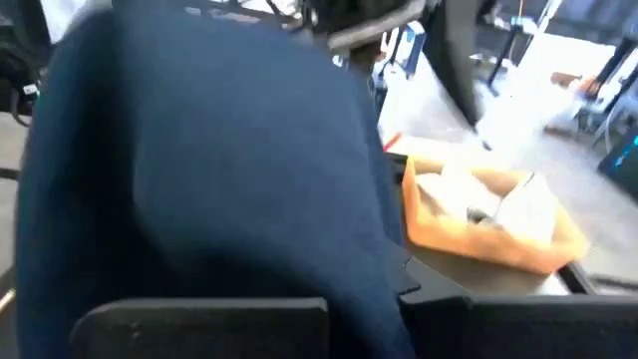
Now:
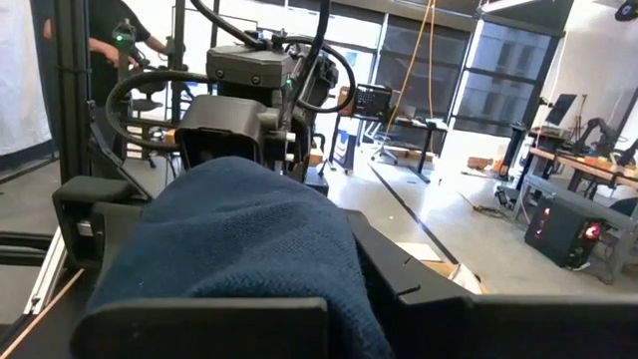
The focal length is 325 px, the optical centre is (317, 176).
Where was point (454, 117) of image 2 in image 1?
[548, 17]
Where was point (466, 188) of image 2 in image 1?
[541, 106]
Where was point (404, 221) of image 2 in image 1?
[462, 134]
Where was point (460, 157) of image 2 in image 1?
[543, 69]
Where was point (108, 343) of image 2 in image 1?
on the gripper
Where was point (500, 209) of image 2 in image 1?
[577, 134]
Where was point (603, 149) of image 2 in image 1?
out of view
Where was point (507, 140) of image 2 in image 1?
[611, 51]
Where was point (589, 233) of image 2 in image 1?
out of view
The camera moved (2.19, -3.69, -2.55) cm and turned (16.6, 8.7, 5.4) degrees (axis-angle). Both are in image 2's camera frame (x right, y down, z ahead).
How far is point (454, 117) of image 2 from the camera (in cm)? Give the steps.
In image 1: (548, 17)
Lens distortion: small
Without the rotation = (548, 17) rotated by (-16.6, -8.7, -5.4) degrees = (455, 115)
Shift in y = 115 - 117 = -2 px, too small to triangulate
Estimated depth ≈ 497.3 cm
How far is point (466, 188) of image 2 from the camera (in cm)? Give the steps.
In image 1: (541, 106)
Lens distortion: small
Without the rotation = (541, 106) rotated by (-16.6, -8.7, -5.4) degrees = (468, 187)
Shift in x = 468 - 466 = 2 px, too small to triangulate
Estimated depth ≈ 441.9 cm
